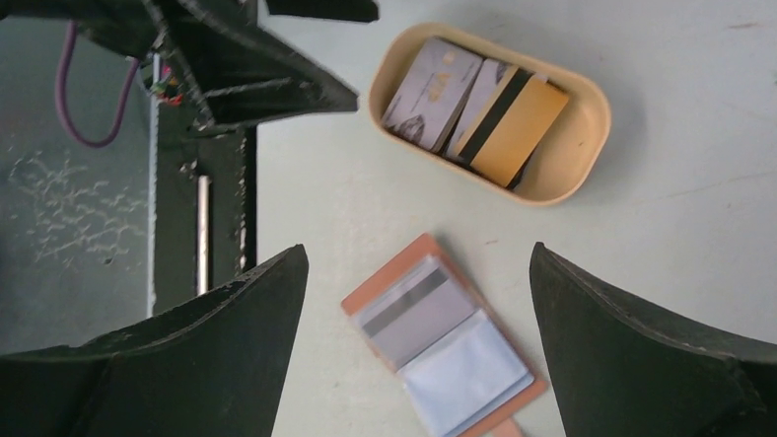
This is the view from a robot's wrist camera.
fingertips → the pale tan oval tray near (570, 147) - 9.5 in
